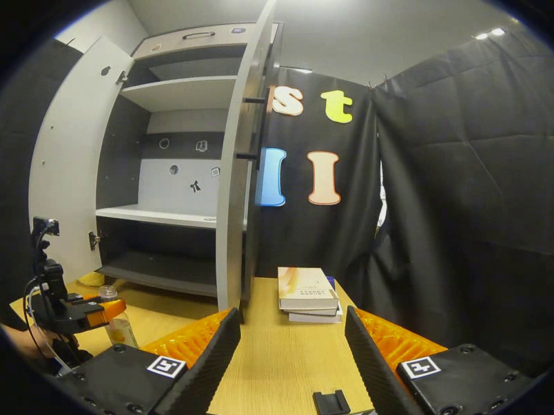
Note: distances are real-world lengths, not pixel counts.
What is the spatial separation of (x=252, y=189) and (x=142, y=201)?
1.843 feet

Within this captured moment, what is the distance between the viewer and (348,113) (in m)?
1.14

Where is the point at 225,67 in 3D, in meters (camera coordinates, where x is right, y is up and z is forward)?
(-0.210, 0.616, 0.670)

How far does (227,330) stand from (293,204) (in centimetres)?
94.9

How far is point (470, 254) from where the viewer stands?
0.51 metres

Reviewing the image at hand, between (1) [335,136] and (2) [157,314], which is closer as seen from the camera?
(2) [157,314]

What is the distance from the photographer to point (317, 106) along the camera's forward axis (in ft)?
3.63

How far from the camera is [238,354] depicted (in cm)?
45.4

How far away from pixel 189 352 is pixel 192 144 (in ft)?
2.77

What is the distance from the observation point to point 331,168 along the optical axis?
1.09 m

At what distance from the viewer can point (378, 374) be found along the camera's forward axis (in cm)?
6.2

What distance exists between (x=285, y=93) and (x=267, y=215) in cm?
76.8

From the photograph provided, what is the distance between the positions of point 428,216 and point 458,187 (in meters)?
0.20

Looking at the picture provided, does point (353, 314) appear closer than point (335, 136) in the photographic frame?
Yes

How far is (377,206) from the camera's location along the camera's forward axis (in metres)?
1.10

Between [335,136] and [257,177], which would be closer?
[257,177]

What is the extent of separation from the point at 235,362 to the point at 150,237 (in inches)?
23.91

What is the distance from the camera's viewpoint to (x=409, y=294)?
0.76 meters

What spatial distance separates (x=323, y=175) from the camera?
1.08m

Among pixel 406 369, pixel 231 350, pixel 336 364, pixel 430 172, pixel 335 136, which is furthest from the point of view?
pixel 335 136

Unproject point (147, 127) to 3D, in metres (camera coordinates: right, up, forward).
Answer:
(-0.566, 0.396, 0.768)

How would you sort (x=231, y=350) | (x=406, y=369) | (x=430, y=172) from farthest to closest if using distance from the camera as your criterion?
(x=430, y=172) > (x=231, y=350) > (x=406, y=369)

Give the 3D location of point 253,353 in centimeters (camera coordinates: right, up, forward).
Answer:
(-7.2, -44.5, 46.6)
